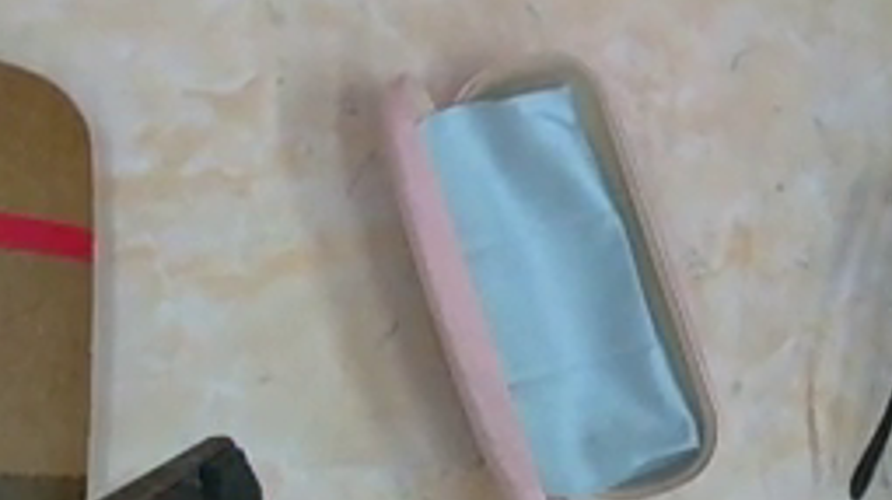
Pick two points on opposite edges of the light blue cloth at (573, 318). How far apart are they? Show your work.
Actual span ≈ 14.0 cm
Opposite edges: (499, 102), (630, 482)
Span in the image = sqrt((630 - 499)^2 + (482 - 102)^2) = 402 px
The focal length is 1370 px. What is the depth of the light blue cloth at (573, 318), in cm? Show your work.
Distance from the camera = focal length * actual span / span in the image = 1370 * 14.0 / 402 = 47.7 cm
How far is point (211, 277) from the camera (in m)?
0.430
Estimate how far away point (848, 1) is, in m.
0.638
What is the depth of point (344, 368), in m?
0.450
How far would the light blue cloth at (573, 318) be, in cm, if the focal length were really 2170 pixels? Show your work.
Distance from the camera = focal length * actual span / span in the image = 2170 * 14.0 / 402 = 75.6 cm
